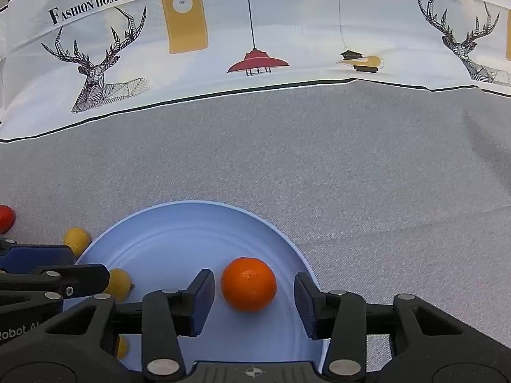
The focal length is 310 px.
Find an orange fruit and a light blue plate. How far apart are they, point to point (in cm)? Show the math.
Orange fruit: pixel (247, 280), depth ≈ 19.5 cm
Light blue plate: pixel (165, 243), depth ≈ 23.8 cm
Gap across the image ≈ 7.0 cm
Depth gap = 23.8 - 19.5 = 4.3 cm
Straight-line distance = √(gap across the image² + depth gap²) = √(7.0² + 4.3²) = 8.2 cm
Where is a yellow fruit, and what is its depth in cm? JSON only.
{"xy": [75, 237], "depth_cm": 24.0}
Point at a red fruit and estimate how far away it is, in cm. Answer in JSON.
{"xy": [2, 217], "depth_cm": 25.3}
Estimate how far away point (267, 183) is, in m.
0.274
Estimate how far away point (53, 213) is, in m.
0.274
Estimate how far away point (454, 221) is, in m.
0.234
